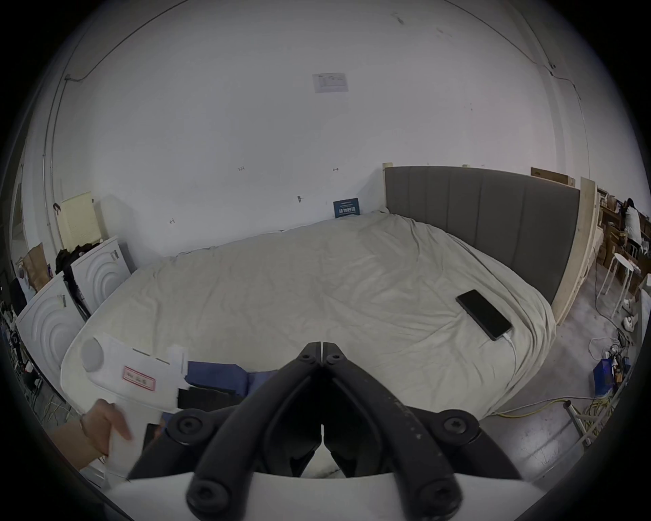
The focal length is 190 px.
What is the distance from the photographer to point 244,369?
0.33 m

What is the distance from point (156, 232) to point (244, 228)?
2.519 ft

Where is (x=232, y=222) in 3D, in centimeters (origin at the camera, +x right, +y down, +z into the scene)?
(-63.3, -26.4, 119.8)

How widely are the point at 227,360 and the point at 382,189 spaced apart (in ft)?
4.34

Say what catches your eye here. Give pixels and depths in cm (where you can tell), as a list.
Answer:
- black phone (485, 313): 33.2 cm
- shirt (215, 375)
- grey headboard (493, 219): 41.1 cm

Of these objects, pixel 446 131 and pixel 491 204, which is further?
pixel 446 131

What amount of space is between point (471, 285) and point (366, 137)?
113.1cm

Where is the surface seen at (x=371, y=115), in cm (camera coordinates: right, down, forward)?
(31.2, -98.6, 103.9)

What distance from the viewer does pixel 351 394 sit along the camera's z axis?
6.2 cm

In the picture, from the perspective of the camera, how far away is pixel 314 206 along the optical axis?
1252 millimetres

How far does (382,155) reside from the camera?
3.838ft

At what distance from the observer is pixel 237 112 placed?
90.5 centimetres

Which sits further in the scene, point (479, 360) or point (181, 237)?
point (181, 237)

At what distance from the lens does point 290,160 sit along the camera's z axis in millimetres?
1103

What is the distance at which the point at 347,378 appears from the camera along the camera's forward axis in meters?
0.07

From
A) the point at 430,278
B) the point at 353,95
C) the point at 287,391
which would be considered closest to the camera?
the point at 287,391

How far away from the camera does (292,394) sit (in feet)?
0.20

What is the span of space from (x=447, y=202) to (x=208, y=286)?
965mm
